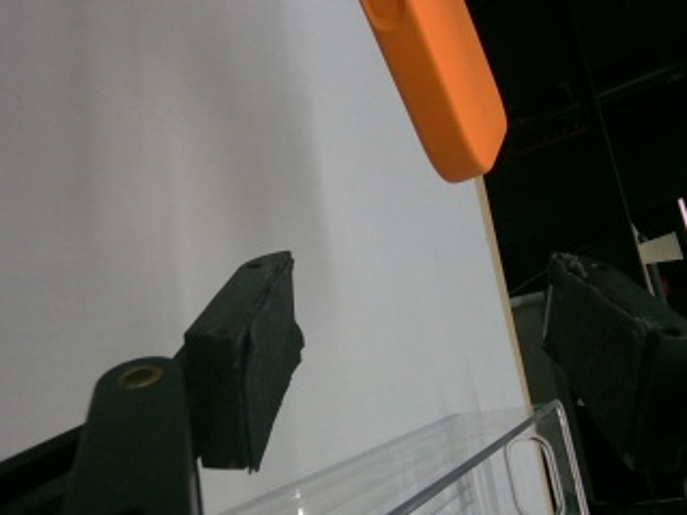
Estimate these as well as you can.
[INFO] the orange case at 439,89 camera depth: 10 cm
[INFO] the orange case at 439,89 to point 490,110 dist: 3 cm
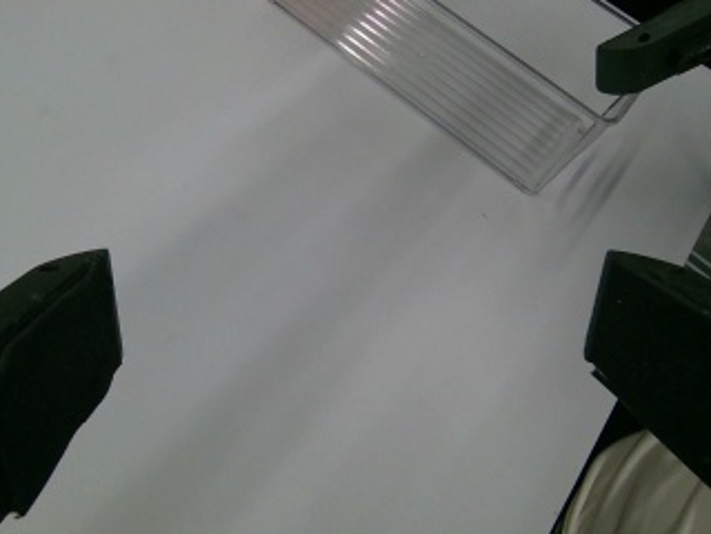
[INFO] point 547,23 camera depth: 42 cm
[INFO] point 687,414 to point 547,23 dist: 43 cm
